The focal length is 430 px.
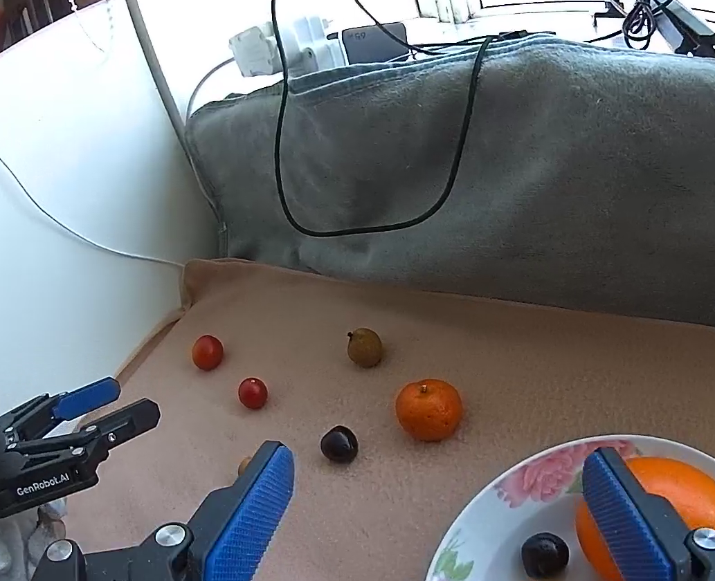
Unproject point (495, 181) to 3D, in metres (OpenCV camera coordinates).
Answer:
(0.083, -0.070, 0.252)

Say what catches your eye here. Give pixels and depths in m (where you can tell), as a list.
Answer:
- floral plate (488, 563): 0.168 m
- brown fruit (242, 466)

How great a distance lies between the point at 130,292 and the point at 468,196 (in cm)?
38.1

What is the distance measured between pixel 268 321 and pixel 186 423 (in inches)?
5.06

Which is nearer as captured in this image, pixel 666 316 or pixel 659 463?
pixel 659 463

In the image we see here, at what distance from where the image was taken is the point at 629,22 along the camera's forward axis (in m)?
0.218

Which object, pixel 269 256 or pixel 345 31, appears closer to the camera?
pixel 345 31

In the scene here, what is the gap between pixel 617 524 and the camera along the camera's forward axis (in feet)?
0.241

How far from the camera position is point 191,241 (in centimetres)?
49.7

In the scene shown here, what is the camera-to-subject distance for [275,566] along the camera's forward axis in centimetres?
21.9

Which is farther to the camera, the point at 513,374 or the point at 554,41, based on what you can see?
the point at 513,374

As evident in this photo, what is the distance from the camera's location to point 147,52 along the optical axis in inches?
15.35

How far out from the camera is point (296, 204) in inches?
15.02

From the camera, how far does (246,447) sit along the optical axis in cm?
30.6

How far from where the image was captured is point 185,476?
0.299 meters

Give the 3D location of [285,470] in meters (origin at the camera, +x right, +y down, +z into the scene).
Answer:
(-0.022, 0.049, 0.111)

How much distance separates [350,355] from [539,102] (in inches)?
8.72

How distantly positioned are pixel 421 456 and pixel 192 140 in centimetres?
39.6
